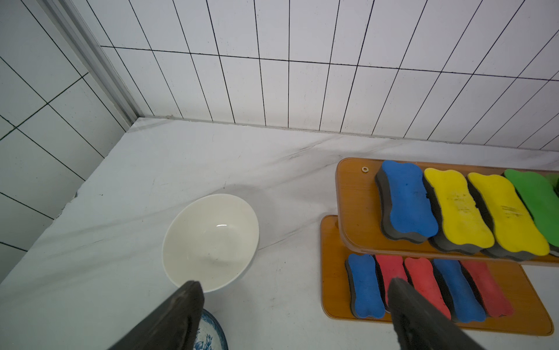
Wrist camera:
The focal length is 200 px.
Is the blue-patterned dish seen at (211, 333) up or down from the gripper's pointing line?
Down.
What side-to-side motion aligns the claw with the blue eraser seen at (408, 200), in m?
Right: 0.100 metres.
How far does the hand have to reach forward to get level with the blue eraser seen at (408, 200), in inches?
Roughly 3.0 inches.
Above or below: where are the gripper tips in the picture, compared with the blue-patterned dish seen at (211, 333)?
Above.
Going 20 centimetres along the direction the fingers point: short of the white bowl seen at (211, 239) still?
No.
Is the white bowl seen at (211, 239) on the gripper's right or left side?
Left.
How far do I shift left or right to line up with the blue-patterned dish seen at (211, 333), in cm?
Left: 8.7 centimetres.
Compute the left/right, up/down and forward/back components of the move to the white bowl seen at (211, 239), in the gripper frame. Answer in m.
Left: 0.117 metres / down: 0.127 metres / forward: 0.162 metres.
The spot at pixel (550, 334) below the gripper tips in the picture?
Yes.
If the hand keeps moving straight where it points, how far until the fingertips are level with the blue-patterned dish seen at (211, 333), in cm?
Roughly 6.0 centimetres.
